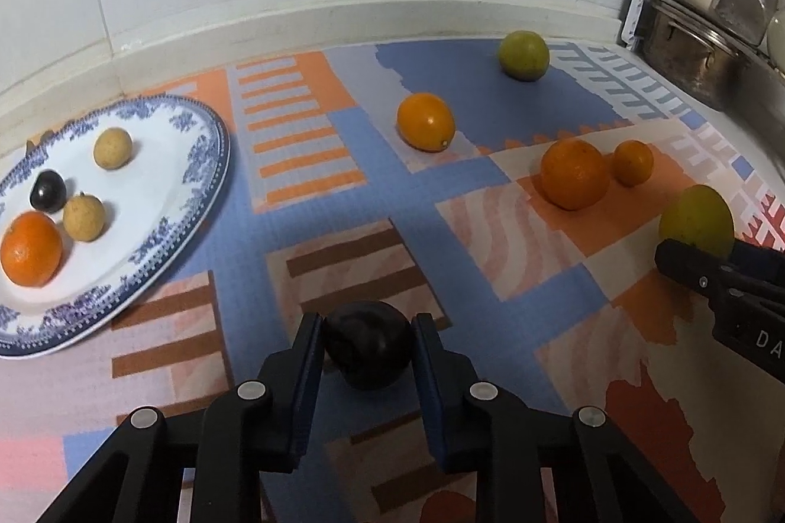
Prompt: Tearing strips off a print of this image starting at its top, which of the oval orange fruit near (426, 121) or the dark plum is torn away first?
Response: The oval orange fruit.

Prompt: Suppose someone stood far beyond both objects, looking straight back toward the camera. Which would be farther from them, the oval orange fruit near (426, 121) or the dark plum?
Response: The dark plum.

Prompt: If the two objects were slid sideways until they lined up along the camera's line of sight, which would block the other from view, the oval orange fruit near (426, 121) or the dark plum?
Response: The dark plum.

